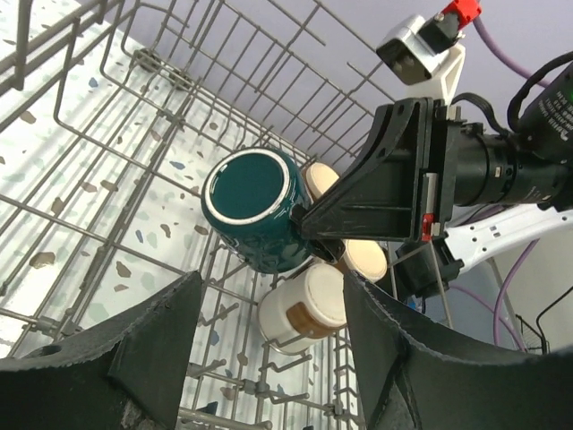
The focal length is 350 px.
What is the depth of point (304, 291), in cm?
33.0
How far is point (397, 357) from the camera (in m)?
0.079
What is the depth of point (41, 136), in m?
0.381
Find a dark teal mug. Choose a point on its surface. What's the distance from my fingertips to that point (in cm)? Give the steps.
Where the fingertips would meet: at (272, 275), depth ≈ 14.8 cm
Dark teal mug: at (253, 188), depth ≈ 27.4 cm
Forward = object depth - fingertip depth = 27.4 - 14.8 = 12.6 cm
Right of the fingertips ≈ -2.2 cm
Down from the fingertips ≈ -4.7 cm
Straight-line distance = √(forward² + right² + down²) = √(12.6² + (-2.2)² + (-4.7)²) = 13.6 cm
